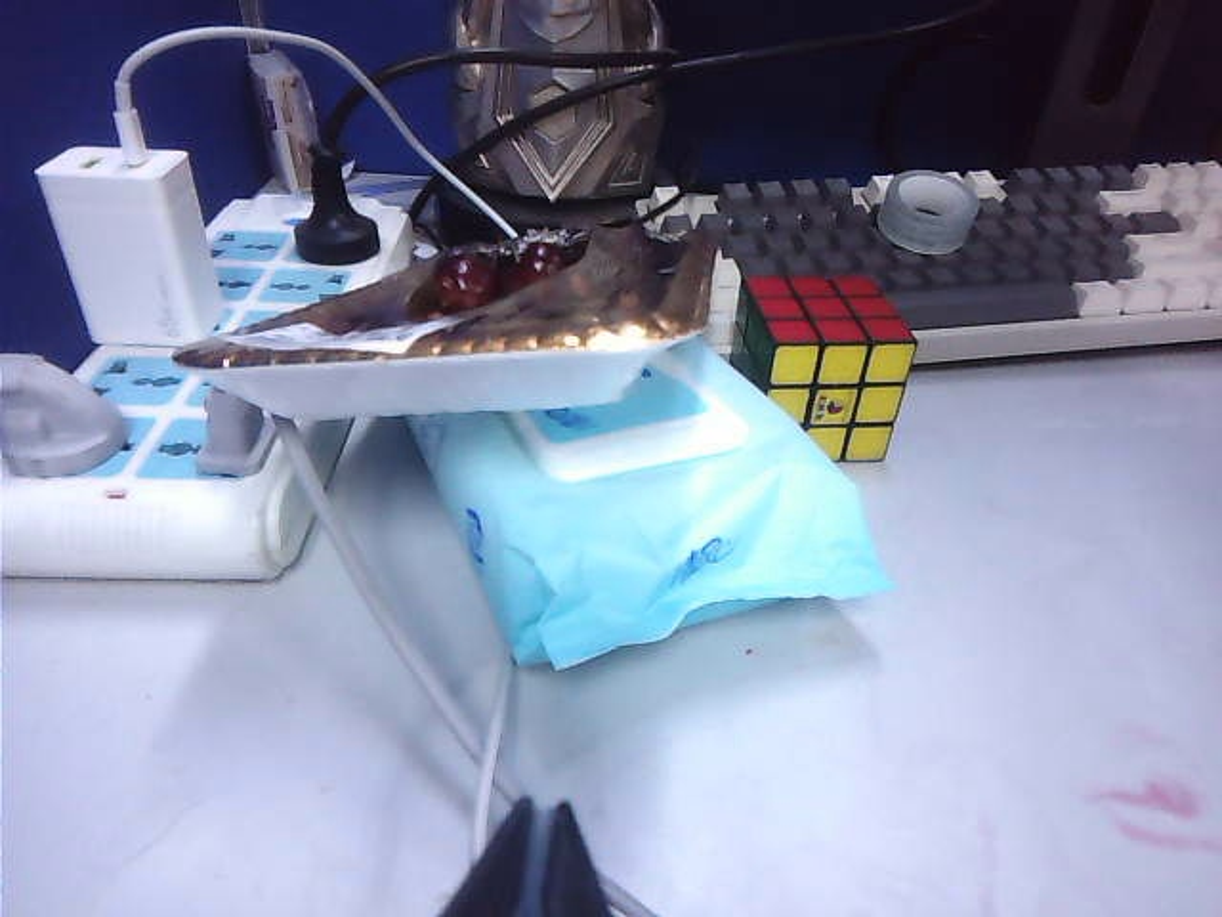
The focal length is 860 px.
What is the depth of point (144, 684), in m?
0.256
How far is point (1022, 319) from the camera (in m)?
0.406
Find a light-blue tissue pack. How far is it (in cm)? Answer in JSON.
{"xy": [600, 564], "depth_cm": 24.5}
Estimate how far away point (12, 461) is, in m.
0.277
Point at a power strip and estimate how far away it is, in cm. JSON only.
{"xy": [142, 516], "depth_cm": 26.9}
